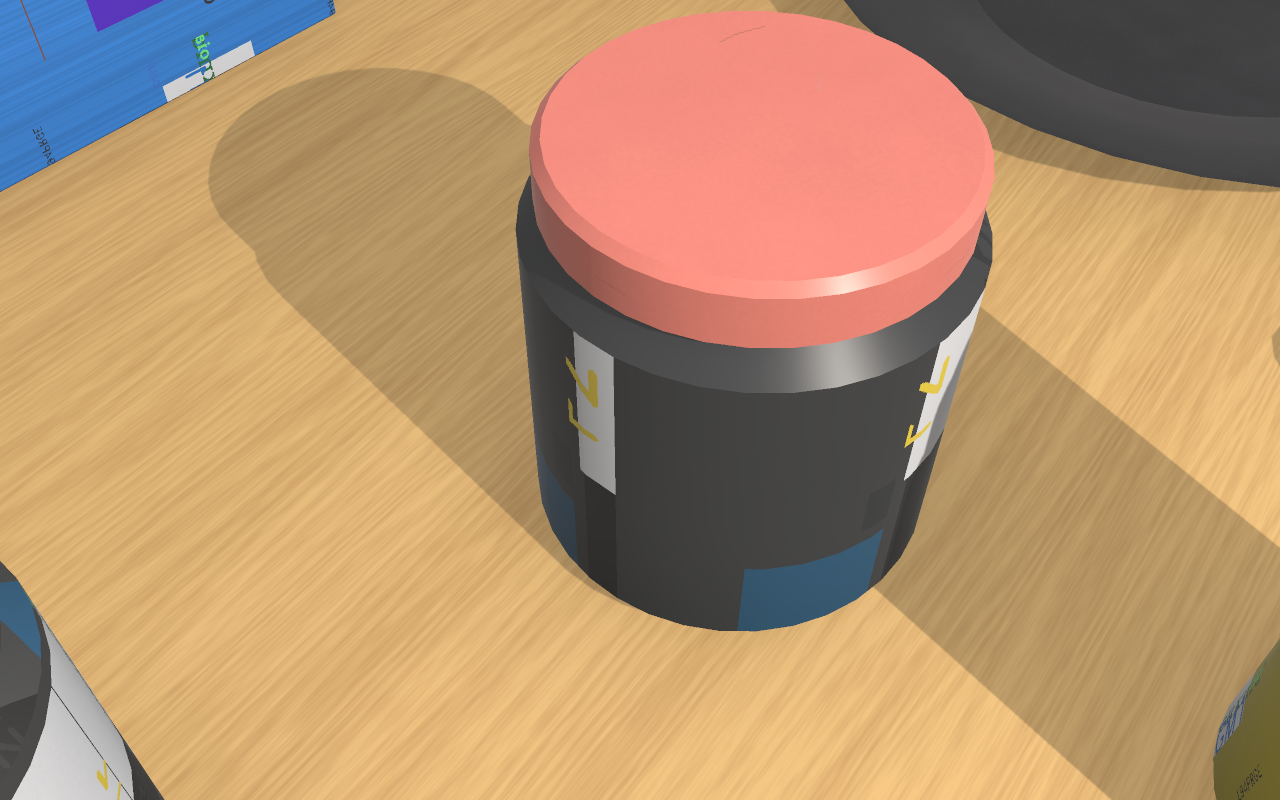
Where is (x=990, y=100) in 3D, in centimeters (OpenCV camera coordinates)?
(10.3, -8.8, 36.3)

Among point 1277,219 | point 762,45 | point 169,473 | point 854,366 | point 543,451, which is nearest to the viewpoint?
point 854,366

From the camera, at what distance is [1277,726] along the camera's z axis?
0.702ft

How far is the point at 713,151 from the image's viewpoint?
0.21 m

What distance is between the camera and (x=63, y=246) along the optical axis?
34.9cm

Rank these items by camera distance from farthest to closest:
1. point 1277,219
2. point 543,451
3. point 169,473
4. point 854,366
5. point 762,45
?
1. point 1277,219
2. point 169,473
3. point 543,451
4. point 762,45
5. point 854,366

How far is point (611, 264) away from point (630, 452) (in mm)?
41

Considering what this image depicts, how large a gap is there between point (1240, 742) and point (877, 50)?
0.15m

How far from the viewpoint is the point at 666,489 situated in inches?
9.01

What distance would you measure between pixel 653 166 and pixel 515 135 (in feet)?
0.60

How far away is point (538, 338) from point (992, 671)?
120 mm

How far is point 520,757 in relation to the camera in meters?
0.25

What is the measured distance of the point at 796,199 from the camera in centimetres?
20.6

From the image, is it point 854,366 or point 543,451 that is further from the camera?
point 543,451

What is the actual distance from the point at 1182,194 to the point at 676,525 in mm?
218

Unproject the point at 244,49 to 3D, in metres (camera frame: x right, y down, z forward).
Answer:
(-0.130, -0.115, 0.406)

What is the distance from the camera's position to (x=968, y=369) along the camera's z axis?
31.9 centimetres

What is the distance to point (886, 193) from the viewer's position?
8.16 inches

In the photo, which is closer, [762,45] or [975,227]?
[975,227]

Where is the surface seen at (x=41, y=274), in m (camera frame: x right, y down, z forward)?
(-0.165, -0.035, 0.341)

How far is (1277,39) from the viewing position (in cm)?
41.4

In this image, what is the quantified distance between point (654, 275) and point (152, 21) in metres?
0.25

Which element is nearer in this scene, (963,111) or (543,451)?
(963,111)
